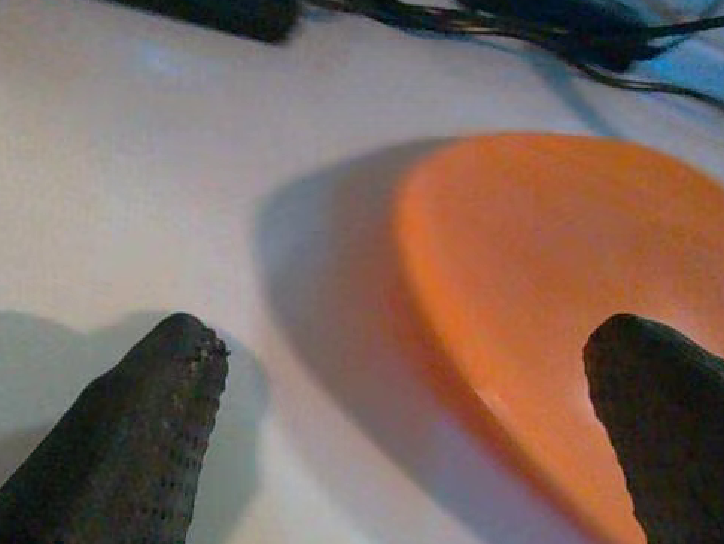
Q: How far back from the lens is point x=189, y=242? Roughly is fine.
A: Approximately 16 cm
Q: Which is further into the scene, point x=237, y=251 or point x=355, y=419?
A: Point x=237, y=251
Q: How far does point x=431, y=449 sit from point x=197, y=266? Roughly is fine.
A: Approximately 7 cm
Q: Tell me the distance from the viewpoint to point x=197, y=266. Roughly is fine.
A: Approximately 15 cm
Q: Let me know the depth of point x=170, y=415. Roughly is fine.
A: Approximately 7 cm
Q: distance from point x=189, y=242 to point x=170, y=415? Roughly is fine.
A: Approximately 9 cm
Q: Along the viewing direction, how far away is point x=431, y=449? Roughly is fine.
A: Approximately 14 cm
